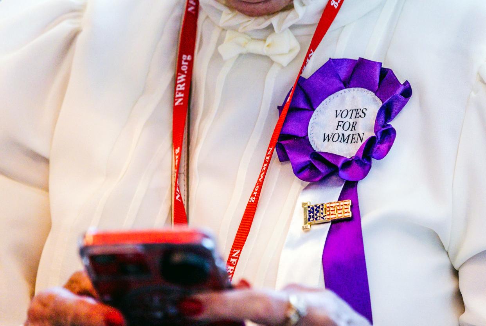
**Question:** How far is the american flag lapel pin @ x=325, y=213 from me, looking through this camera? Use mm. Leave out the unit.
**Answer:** 668

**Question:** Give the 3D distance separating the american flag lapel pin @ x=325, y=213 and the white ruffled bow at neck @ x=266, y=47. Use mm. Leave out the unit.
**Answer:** 154

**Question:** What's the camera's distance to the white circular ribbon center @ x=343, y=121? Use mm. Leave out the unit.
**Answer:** 687

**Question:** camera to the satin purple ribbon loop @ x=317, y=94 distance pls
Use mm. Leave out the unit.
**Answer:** 700

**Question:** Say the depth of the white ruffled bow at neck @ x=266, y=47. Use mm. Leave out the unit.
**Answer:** 725

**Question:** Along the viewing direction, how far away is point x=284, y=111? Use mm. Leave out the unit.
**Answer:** 702

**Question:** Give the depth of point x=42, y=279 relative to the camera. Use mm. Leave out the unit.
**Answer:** 716

